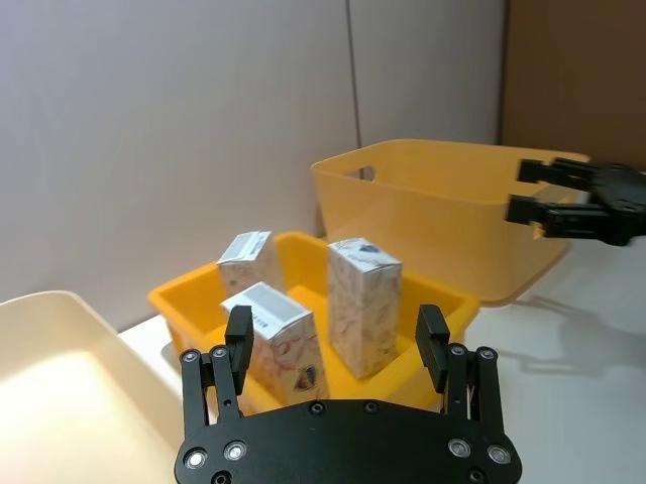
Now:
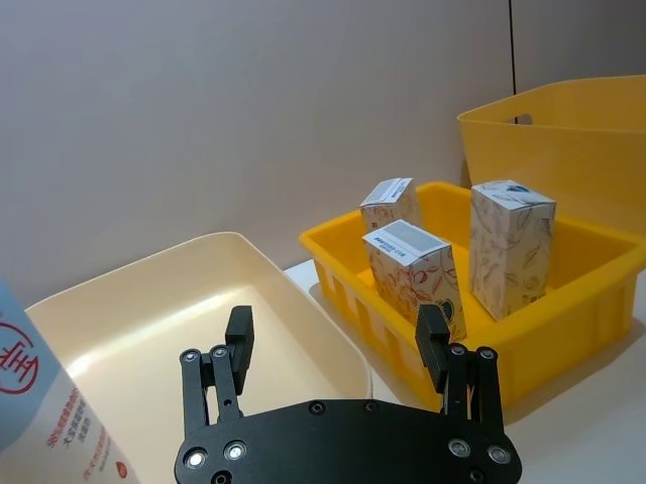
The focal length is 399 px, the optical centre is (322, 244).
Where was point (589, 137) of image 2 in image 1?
[423, 198]
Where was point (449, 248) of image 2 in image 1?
[311, 316]
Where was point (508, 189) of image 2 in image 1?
[360, 248]
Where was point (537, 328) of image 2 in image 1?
[394, 392]
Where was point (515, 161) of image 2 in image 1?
[363, 213]
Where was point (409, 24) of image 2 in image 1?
[264, 76]
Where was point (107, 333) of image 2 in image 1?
out of view
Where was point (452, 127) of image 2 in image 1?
[306, 175]
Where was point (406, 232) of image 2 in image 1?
[266, 298]
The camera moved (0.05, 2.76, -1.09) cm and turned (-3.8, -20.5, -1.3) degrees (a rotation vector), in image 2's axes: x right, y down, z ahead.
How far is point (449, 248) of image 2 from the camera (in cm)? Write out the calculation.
In image 1: (311, 316)
Lens distortion: small
Corrected for the turn = (311, 316) rotated by (3.8, 20.5, 1.3) degrees = (457, 293)
Parallax in y = 293 - 248 = 45 px
Pixels from centre = 293 - 244 = 49 px
Depth = (focal length × move down - pixels from centre × move ahead) / parallax = (399 × 2.76 - 49 × (-1.09)) / 45 = (1101.24 - (-53.41)) / 45 = 1154.65 / 45 = 25.7 cm
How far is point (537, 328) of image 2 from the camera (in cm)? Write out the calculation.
In image 1: (394, 392)
Lens distortion: small
Corrected for the turn = (394, 392) rotated by (3.8, 20.5, 1.3) degrees = (551, 384)
Parallax in y = 384 - 328 = 56 px
Pixels from centre = 384 - 244 = 140 px
Depth = (focal length × move down - pixels from centre × move ahead) / parallax = (399 × 2.76 - 140 × (-1.09)) / 56 = (1101.24 - (-152.6)) / 56 = 1253.84 / 56 = 22.4 cm
